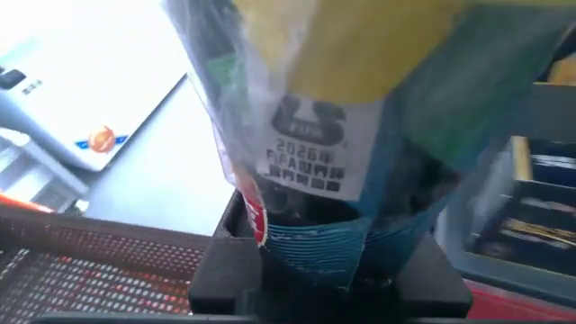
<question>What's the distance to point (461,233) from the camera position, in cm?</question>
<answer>26cm</answer>
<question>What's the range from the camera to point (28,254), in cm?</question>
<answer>47cm</answer>
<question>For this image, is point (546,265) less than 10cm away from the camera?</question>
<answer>No</answer>
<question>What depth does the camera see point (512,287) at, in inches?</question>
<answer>9in</answer>
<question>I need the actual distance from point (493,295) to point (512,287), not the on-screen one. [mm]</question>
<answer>15mm</answer>
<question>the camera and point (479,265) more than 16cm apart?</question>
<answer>Yes</answer>
